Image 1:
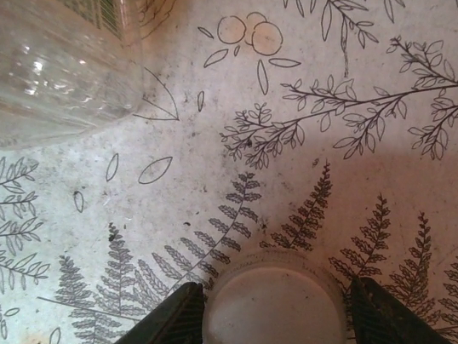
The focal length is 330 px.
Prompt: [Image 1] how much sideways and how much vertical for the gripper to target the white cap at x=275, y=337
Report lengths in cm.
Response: 0.1 to the left / 0.3 down

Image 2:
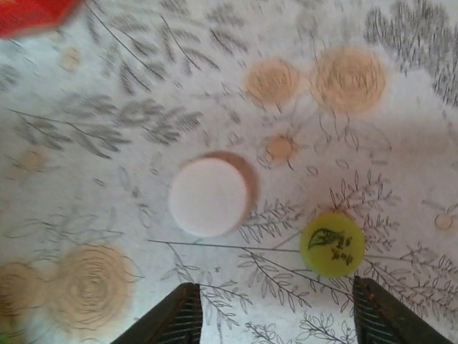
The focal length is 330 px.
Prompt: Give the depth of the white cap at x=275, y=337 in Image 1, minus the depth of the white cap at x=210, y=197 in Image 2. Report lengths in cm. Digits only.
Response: -7.3

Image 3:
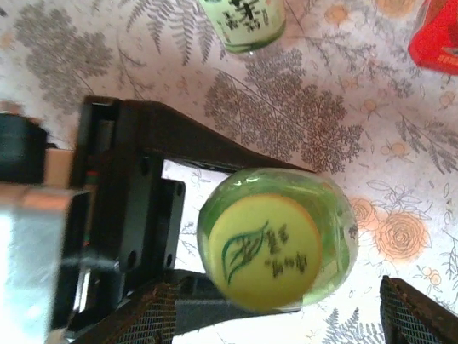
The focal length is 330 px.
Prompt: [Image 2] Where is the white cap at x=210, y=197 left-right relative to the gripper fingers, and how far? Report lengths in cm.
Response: 3.1 to the left

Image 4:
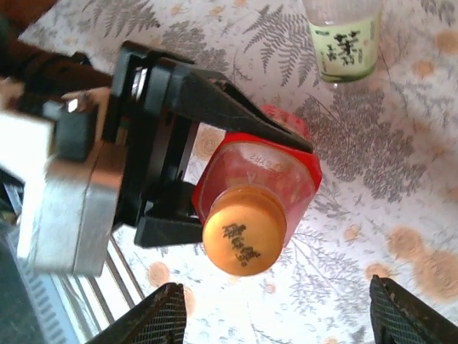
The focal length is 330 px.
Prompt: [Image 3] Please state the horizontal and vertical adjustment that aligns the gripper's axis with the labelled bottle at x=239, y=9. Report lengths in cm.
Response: 2.4 to the left / 7.8 up

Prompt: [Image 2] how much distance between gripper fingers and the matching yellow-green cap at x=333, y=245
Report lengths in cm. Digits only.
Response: 6.2

